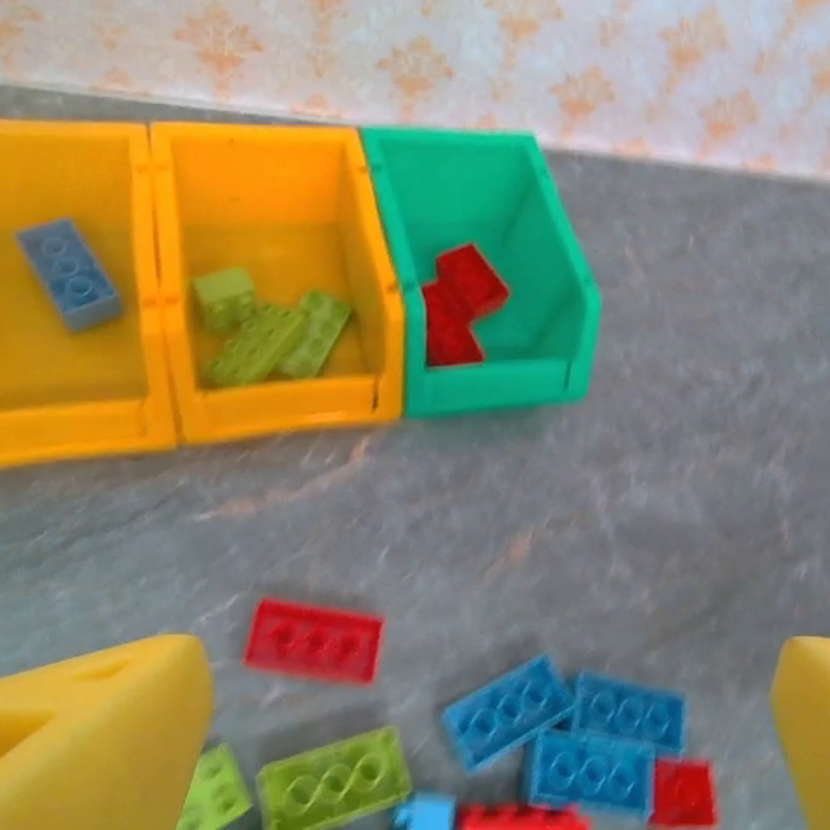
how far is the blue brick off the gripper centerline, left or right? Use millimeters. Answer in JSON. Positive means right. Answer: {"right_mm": -245}
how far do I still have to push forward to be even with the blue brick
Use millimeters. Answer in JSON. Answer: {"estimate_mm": 315}
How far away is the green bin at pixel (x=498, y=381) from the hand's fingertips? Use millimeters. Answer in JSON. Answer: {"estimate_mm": 322}
